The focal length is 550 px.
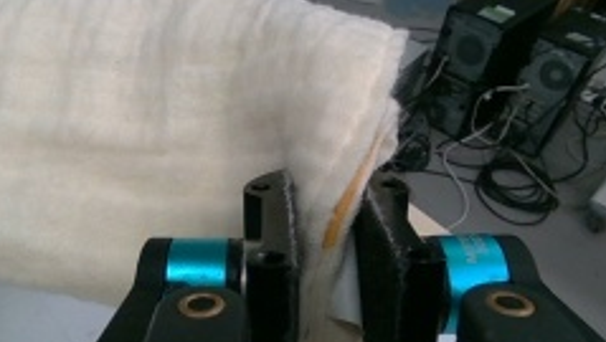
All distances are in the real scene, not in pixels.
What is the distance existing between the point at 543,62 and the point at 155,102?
1.550 m

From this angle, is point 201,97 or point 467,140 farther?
point 467,140

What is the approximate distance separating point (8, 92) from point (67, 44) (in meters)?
0.022

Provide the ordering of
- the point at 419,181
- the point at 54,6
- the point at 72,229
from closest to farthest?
1. the point at 72,229
2. the point at 54,6
3. the point at 419,181

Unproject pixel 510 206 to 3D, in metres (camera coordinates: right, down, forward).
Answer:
(0.541, 0.095, 1.478)

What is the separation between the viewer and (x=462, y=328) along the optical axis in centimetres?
7.1

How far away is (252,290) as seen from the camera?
0.252 ft

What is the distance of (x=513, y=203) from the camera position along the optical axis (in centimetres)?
148.9

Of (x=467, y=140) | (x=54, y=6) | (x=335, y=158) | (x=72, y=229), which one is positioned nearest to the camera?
(x=335, y=158)

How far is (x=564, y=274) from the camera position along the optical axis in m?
1.330

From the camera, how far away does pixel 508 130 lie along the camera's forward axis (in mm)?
1640

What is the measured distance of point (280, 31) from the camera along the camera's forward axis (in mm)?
133

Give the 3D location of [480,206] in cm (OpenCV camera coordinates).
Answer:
(45.8, 9.4, 146.3)

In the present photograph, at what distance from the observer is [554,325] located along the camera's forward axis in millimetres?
66

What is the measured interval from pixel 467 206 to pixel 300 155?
1.414m

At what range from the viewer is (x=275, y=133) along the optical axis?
123mm

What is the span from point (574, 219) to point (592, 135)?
1.497 ft

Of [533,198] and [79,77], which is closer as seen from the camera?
[79,77]

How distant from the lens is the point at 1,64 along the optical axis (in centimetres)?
15.6

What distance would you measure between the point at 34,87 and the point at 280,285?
11.1 cm

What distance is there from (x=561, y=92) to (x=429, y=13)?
3.169 ft

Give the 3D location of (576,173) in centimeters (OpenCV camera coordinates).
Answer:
(78.9, 1.0, 165.2)

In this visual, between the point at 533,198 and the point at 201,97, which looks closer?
the point at 201,97
